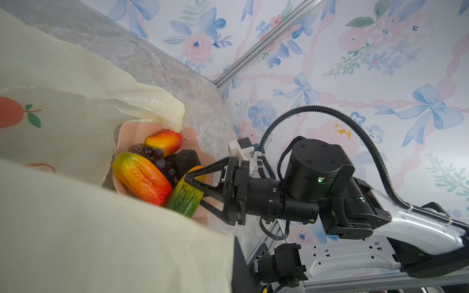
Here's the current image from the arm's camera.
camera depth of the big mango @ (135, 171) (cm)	22.7
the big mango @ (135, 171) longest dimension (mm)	93
